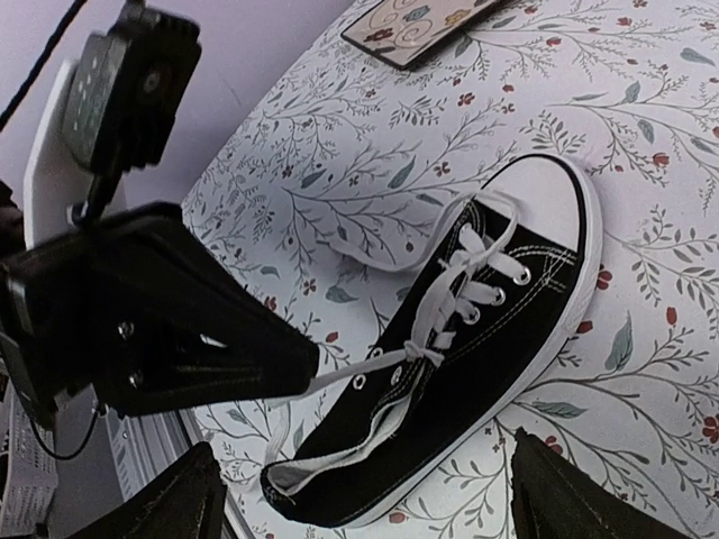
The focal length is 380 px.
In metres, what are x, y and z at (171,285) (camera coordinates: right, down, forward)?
(-0.059, 0.006, 0.109)

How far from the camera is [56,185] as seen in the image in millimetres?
105

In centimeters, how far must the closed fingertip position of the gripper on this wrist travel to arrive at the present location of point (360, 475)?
10.2

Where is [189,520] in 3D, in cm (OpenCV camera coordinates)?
(-4.3, 6.4, 7.6)

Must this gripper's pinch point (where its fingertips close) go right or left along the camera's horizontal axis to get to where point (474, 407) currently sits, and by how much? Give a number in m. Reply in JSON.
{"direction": "right", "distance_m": 0.053}

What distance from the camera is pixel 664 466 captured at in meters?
0.12

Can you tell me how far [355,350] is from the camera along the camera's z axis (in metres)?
0.26

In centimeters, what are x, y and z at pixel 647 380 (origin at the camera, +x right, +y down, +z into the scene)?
(14.1, 5.5, 14.6)

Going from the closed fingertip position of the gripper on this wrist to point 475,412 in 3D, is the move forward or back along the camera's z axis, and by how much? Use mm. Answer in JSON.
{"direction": "forward", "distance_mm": 75}

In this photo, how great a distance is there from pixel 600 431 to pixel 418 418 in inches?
3.66

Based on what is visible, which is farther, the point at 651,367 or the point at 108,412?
the point at 108,412

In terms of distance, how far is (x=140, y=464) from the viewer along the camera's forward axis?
337mm

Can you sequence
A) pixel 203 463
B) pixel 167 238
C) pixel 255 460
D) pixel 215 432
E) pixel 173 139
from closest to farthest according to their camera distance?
pixel 203 463
pixel 167 238
pixel 255 460
pixel 215 432
pixel 173 139

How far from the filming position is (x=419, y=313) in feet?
0.55

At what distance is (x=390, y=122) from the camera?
34.8 centimetres

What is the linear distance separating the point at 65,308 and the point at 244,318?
60 mm

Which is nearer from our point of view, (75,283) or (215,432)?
(75,283)

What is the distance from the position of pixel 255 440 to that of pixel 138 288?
0.683ft

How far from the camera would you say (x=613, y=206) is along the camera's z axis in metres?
0.19

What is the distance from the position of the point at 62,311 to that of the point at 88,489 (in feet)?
1.69

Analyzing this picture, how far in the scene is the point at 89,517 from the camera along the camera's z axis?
359 mm

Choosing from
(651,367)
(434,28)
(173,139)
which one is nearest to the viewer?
(651,367)

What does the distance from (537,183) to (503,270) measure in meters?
0.05

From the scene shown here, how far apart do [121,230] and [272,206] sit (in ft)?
0.93

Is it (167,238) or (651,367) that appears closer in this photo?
(167,238)

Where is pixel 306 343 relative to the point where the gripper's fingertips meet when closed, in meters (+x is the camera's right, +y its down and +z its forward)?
(-0.019, -0.028, 0.026)

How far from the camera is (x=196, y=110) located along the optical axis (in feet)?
1.93
